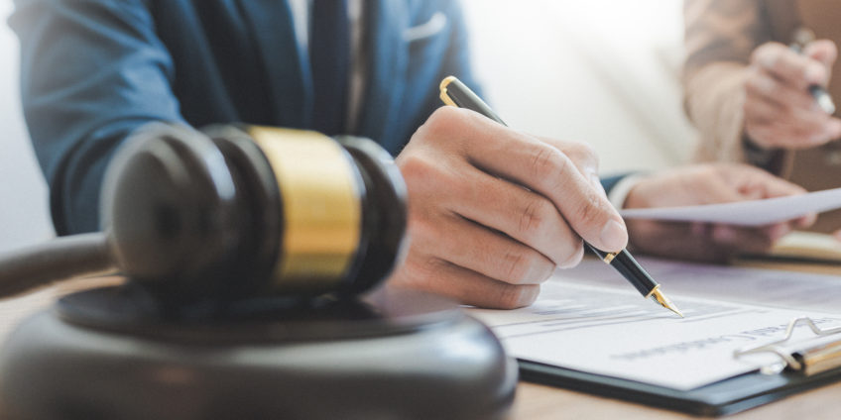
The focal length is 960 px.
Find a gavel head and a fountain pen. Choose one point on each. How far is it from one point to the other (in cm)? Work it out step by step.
Gavel head: pixel (253, 213), depth ≈ 25.7 cm
Fountain pen: pixel (611, 259), depth ≈ 44.1 cm
Gap in the image plane ≈ 13.4 cm
Depth gap = 44.1 − 25.7 = 18.4 cm
Distance = √(gap in the image plane² + depth gap²) = √(13.4² + 18.4²) = 22.8 cm
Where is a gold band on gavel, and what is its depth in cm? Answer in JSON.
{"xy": [312, 208], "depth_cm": 26.0}
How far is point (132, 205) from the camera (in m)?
0.262
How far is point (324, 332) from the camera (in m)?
0.252
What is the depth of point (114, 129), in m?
0.618
